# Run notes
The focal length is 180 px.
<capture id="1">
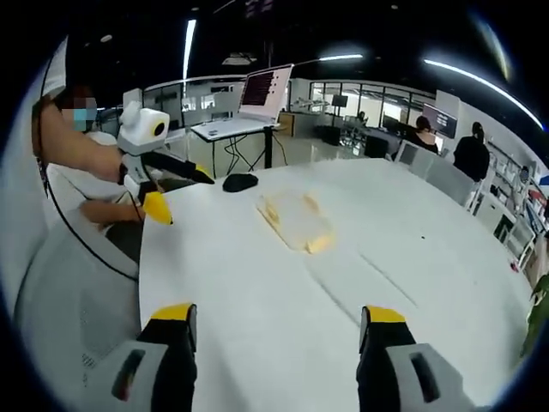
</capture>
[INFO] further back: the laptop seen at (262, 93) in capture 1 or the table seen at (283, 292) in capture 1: laptop
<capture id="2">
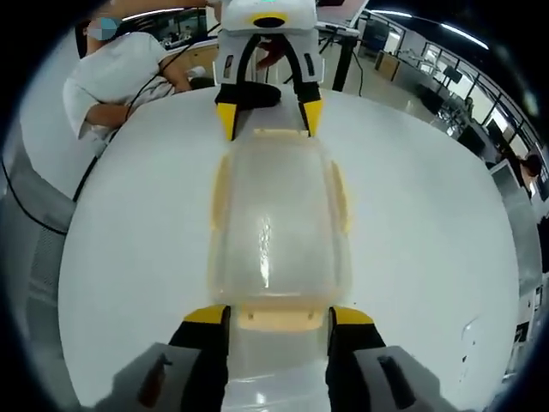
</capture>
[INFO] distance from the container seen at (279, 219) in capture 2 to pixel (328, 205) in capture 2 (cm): 4.9
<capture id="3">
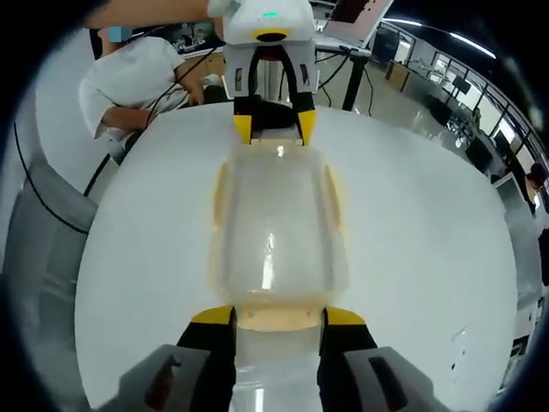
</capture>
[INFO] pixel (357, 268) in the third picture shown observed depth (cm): 17.2
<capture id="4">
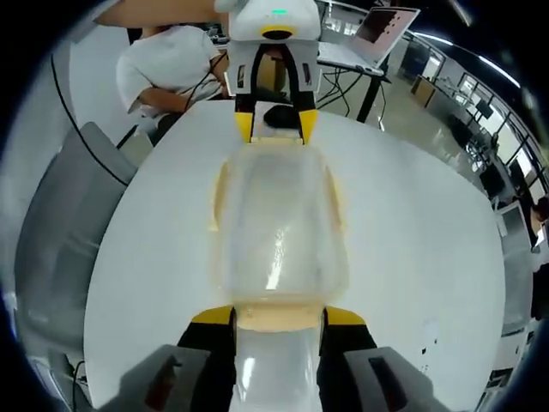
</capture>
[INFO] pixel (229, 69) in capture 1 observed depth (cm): 379.2
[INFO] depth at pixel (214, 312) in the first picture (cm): 21.0
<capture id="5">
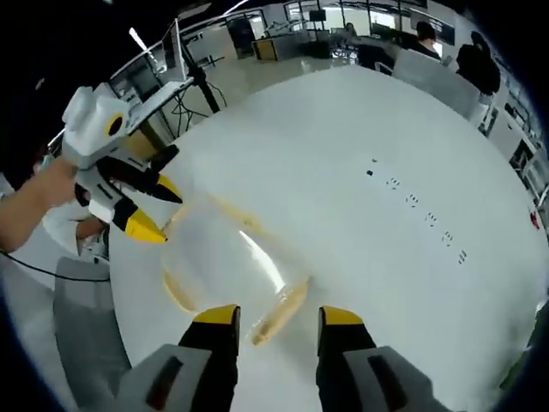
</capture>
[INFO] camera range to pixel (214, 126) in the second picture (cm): 21.3
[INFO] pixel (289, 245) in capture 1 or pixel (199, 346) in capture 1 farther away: pixel (289, 245) in capture 1
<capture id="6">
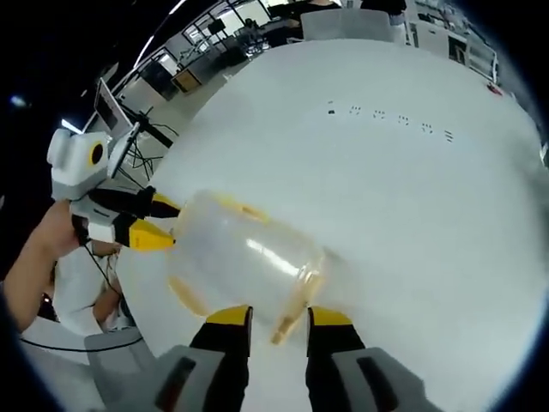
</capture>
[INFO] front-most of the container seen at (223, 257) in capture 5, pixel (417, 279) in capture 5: pixel (417, 279) in capture 5
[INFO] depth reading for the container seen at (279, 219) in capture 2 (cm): 15.5
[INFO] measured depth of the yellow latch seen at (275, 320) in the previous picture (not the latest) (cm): 19.4
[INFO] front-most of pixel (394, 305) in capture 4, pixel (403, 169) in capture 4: pixel (394, 305) in capture 4
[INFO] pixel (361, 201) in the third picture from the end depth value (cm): 27.1
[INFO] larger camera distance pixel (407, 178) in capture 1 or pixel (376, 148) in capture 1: pixel (376, 148) in capture 1
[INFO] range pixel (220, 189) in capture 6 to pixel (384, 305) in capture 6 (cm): 29.2
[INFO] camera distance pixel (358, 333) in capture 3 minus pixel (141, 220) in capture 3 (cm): -11.1
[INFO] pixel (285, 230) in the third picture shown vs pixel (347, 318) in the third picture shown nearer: pixel (347, 318) in the third picture shown
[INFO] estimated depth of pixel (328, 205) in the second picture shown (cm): 16.4
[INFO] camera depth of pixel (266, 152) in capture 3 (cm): 20.8
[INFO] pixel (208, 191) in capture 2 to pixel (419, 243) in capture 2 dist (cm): 23.1
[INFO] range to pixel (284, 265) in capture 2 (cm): 13.7
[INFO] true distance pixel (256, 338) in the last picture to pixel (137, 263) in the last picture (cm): 37.0
